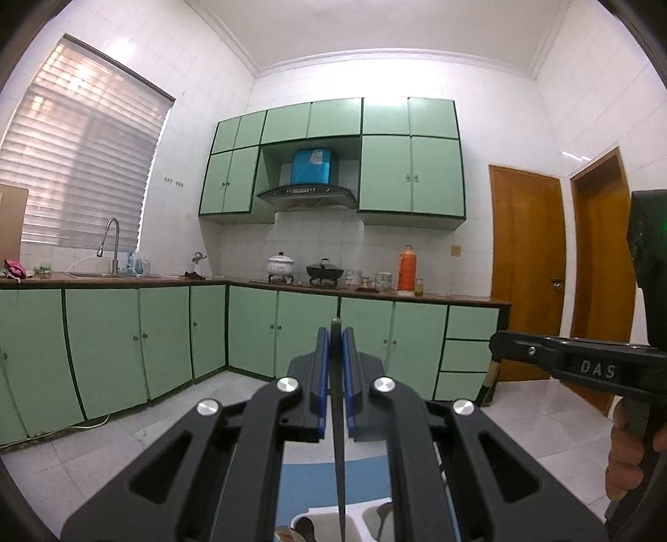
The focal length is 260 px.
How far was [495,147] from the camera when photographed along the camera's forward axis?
197.5 cm

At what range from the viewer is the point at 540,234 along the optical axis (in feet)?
6.165

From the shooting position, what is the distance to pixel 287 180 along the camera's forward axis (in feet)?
8.149

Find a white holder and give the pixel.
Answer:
(358, 518)

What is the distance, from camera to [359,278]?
1.844 m

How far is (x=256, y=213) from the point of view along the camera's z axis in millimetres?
2181

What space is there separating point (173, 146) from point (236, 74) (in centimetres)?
147.6

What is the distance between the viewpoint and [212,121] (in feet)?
7.087

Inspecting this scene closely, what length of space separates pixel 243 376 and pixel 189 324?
0.670 meters

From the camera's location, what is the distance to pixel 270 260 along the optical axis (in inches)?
83.67

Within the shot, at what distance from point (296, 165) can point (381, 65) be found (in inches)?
68.98

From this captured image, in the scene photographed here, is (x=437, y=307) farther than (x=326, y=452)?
Yes

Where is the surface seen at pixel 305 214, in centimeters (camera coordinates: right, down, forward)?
(-29.5, -58.2, 244.1)

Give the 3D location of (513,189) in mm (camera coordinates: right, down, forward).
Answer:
(1723, -829, 1942)

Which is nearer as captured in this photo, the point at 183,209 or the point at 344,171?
the point at 183,209

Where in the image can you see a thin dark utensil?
(339, 437)

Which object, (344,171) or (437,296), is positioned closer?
(437,296)

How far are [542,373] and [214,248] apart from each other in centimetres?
370.2

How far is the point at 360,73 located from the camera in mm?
2318
